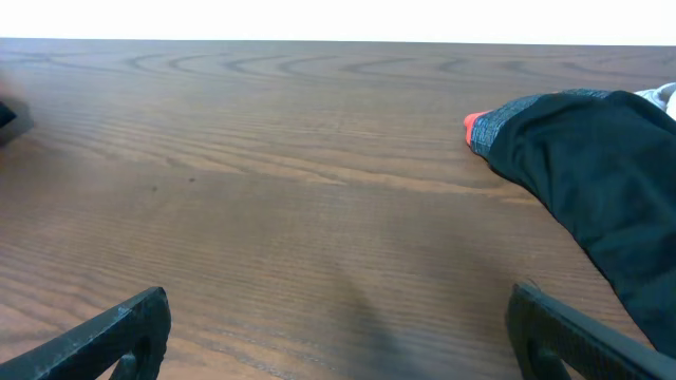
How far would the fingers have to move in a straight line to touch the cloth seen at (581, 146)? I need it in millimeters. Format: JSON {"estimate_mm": 293}
